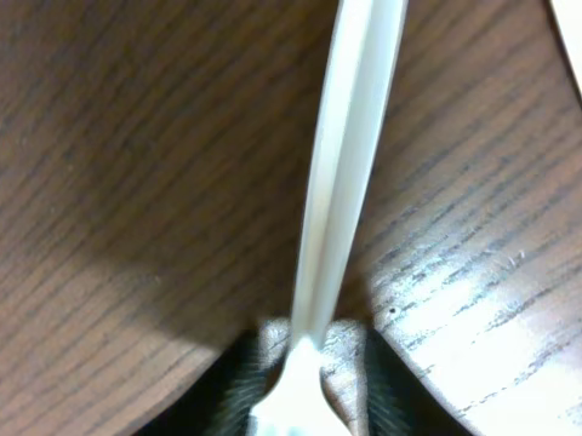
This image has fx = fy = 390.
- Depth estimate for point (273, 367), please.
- 97 mm
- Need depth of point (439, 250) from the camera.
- 84 mm
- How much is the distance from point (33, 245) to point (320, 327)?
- 68 mm
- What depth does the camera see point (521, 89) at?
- 71 mm
